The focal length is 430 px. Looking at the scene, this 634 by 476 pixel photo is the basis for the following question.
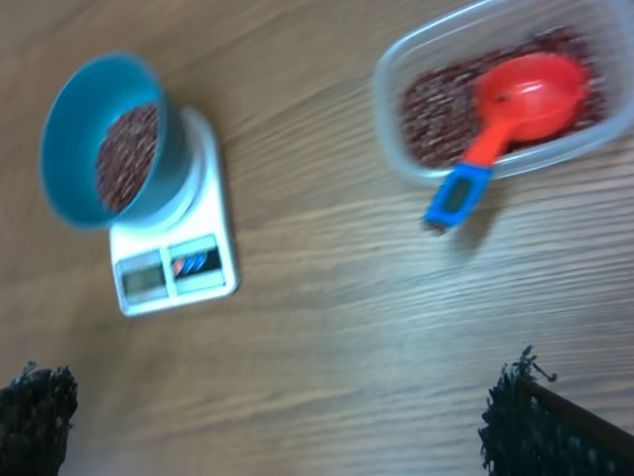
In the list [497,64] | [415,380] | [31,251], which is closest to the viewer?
[497,64]

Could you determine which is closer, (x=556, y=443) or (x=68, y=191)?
(x=556, y=443)

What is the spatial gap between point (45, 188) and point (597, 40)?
1.573 ft

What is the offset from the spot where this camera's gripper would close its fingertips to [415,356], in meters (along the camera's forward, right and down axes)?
(0.264, 0.087, 0.063)

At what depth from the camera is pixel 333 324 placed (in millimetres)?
388

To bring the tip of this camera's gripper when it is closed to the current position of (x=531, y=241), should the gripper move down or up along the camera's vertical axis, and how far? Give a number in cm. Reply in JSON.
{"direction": "up", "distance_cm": 3.2}

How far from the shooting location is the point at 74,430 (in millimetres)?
496

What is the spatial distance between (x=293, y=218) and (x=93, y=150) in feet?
0.799

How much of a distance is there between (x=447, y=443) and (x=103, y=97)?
461 millimetres

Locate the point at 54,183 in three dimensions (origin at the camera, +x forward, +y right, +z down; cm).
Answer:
(41.9, -26.9, -5.6)

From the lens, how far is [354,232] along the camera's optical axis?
0.390 m

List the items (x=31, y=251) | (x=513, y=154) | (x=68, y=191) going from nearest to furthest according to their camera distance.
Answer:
1. (x=513, y=154)
2. (x=68, y=191)
3. (x=31, y=251)

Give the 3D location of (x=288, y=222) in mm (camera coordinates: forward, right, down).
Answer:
(417, -28, -15)

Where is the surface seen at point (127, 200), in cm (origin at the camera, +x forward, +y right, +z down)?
(42.3, -19.3, -3.8)

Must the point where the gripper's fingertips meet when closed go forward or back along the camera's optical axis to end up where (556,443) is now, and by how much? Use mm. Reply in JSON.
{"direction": "back", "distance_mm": 18}

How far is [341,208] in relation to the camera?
1.303 ft

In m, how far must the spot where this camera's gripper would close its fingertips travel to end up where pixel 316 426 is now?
0.318

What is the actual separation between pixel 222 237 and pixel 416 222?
0.185 m

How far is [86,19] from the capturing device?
0.575m

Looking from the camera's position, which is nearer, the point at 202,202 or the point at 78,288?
the point at 202,202

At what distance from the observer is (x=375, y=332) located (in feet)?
1.224

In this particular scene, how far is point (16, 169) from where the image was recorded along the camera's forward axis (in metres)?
0.598

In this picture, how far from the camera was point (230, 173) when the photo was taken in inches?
17.68

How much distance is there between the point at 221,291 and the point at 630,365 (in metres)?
0.331

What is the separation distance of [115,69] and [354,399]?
1.251 ft

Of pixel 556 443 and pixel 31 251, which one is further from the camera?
pixel 31 251

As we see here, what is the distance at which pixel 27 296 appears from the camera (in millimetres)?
557
